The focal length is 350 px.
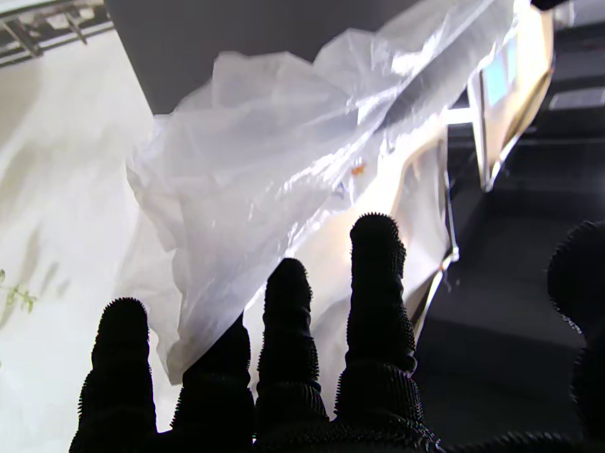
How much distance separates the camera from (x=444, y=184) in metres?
1.253

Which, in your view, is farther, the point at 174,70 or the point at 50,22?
the point at 50,22

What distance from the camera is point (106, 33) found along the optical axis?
1.255ft

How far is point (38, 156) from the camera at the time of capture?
13.00 inches

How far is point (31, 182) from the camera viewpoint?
12.82 inches

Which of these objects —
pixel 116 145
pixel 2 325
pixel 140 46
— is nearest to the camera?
pixel 140 46

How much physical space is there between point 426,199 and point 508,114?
47.97 inches

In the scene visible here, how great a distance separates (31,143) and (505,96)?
82.89 inches

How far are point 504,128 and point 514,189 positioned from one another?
1577 mm

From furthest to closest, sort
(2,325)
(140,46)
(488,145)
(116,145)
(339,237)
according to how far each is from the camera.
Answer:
(488,145) > (339,237) > (116,145) > (2,325) > (140,46)

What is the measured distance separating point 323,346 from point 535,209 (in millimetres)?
2983

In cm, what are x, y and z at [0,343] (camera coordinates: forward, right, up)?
(30.4, -27.6, -10.8)

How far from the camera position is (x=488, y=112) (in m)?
1.685

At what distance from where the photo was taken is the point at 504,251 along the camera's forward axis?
2.762 meters

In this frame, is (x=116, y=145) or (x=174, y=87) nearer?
(x=174, y=87)

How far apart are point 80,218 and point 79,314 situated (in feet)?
0.330

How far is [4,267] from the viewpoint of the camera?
0.308 meters

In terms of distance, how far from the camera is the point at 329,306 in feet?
2.193

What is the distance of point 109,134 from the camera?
378 mm

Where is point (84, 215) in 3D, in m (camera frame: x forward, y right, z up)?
(0.357, -0.230, 0.012)

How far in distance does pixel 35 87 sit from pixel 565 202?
3473 mm

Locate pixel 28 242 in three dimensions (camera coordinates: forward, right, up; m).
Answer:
(0.322, -0.263, -0.015)

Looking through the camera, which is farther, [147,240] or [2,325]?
[147,240]
